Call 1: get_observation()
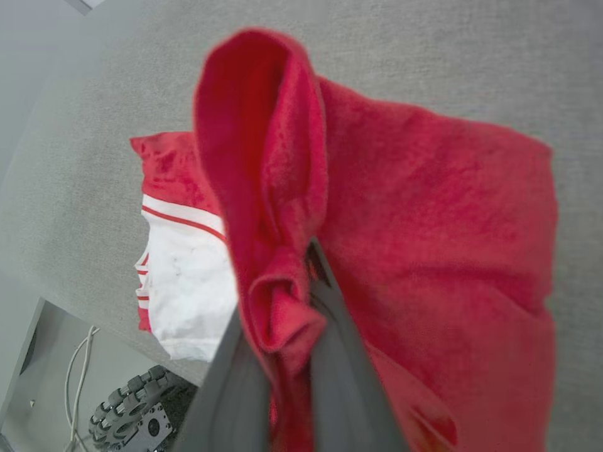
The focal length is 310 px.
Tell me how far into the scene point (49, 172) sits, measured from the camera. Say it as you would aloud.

three hundred ninety-one millimetres

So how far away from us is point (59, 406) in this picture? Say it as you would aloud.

seven hundred seventy millimetres

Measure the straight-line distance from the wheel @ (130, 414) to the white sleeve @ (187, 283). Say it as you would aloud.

four hundred thirty-eight millimetres

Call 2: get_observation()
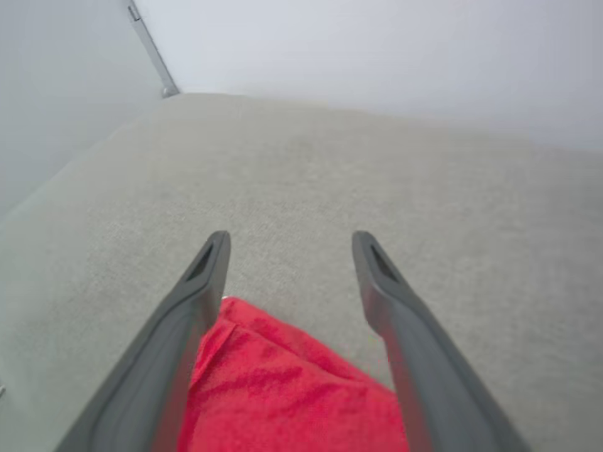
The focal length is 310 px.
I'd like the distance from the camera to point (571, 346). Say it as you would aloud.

two hundred three millimetres

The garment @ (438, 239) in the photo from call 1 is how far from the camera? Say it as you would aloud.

one hundred forty-nine millimetres

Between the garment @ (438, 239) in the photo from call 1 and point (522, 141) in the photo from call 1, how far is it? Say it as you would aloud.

sixty-four millimetres

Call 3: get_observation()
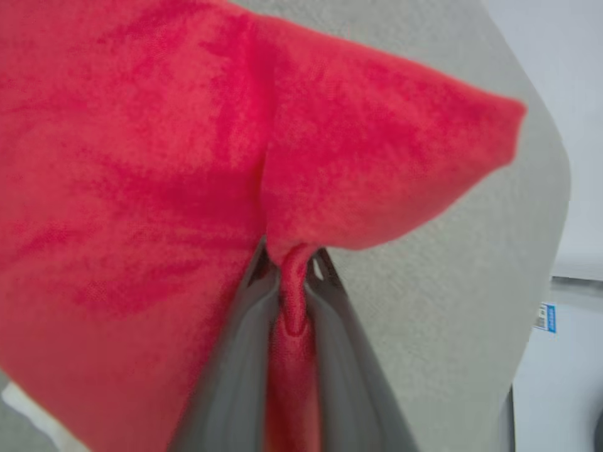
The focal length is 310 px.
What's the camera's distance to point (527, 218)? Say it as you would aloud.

two hundred eighty-eight millimetres

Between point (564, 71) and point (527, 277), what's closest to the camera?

point (527, 277)

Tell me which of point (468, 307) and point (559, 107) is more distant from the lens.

point (559, 107)

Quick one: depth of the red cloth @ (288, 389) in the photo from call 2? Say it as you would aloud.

one hundred ninety-one millimetres

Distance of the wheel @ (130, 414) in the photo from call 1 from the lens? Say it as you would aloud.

four hundred eighty-three millimetres

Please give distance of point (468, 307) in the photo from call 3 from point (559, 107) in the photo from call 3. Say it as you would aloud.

four hundred fifty-two millimetres

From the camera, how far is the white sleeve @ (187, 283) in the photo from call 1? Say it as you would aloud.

two hundred four millimetres

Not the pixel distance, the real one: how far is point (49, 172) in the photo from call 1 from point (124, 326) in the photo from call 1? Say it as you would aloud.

two hundred seventy-four millimetres

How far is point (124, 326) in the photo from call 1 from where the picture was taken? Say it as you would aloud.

two hundred sixty-five millimetres

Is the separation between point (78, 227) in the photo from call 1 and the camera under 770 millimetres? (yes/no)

yes

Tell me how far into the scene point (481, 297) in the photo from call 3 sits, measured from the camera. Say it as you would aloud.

two hundred fifty-four millimetres

